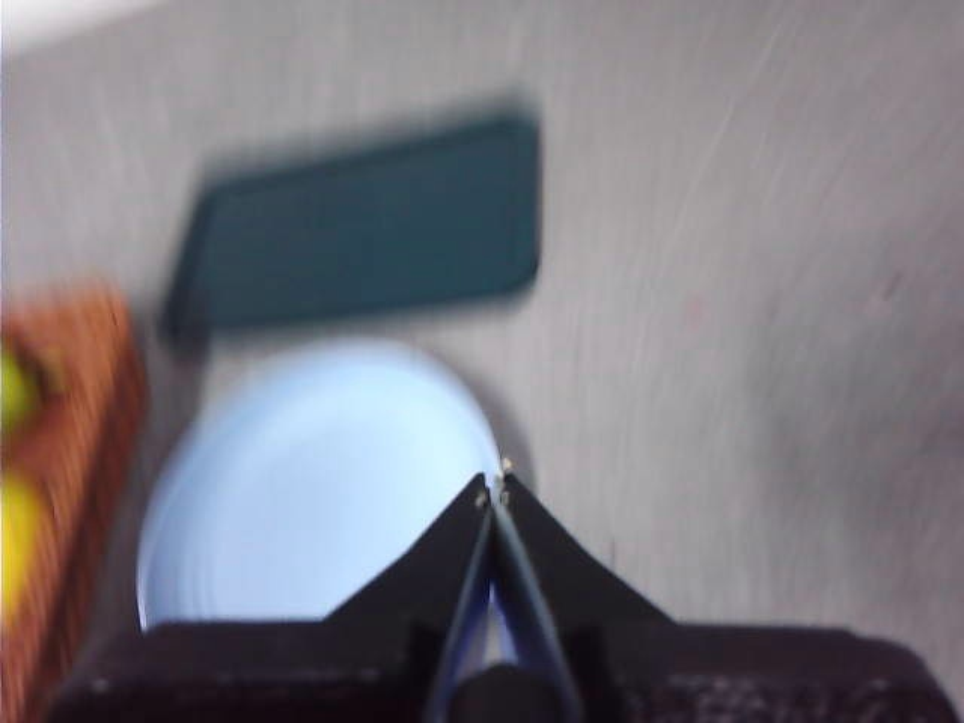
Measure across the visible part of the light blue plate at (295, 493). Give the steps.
Real span ≈ 19.9 cm
Edges: (140, 617), (448, 370)
Span in pixels = √((448 − 140)² + (617 − 370)²) = 395 px
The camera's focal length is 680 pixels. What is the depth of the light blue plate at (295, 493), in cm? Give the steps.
Distance from the camera = focal length × real span ÷ span in pixels = 680 × 19.9 ÷ 395 = 34.3 cm
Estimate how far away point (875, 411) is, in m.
0.30
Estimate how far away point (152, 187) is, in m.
0.54
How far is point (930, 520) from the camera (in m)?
0.28
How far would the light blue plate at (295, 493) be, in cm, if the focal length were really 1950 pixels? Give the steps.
Distance from the camera = focal length × real span ÷ span in pixels = 1950 × 19.9 ÷ 395 = 98.2 cm
